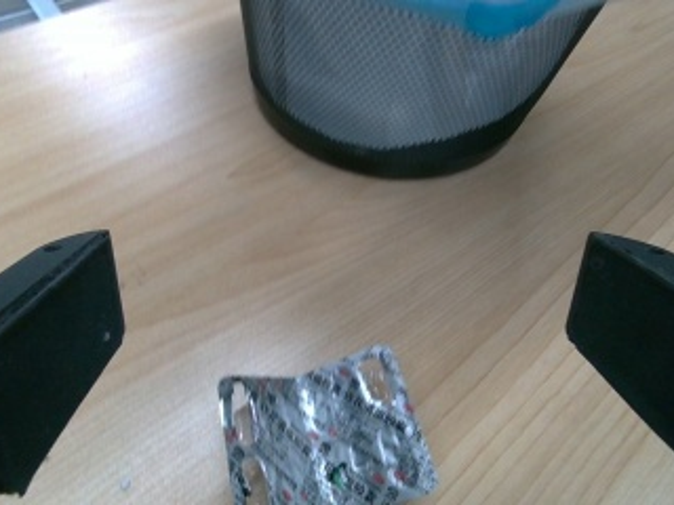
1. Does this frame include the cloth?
No.
2. Find the wooden table and give the pixel.
(x=186, y=211)
3. Distance of the spot at (x=228, y=43) from the lens (millimetres)?
332
